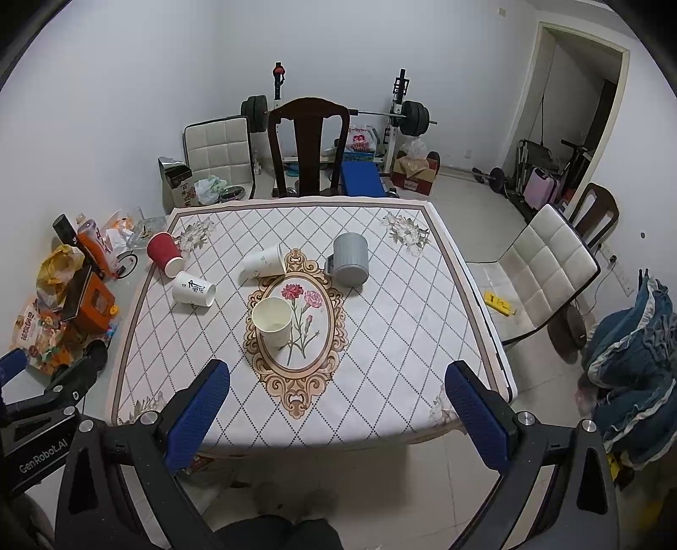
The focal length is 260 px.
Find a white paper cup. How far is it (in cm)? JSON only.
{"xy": [189, 289], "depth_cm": 50.5}
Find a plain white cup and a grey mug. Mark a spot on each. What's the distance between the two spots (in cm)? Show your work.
Plain white cup: at (266, 262), depth ≈ 56.3 cm
Grey mug: at (349, 262), depth ≈ 55.0 cm
Difference across the image ≈ 18.1 cm
Depth difference = 56.3 - 55.0 = 1.3 cm
Total distance = sqrt(difference across the image^2 + depth difference^2) = sqrt(18.1^2 + 1.3^2) = 18.1 cm
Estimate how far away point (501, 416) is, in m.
0.069
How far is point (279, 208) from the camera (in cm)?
77.3
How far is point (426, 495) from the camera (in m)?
0.844
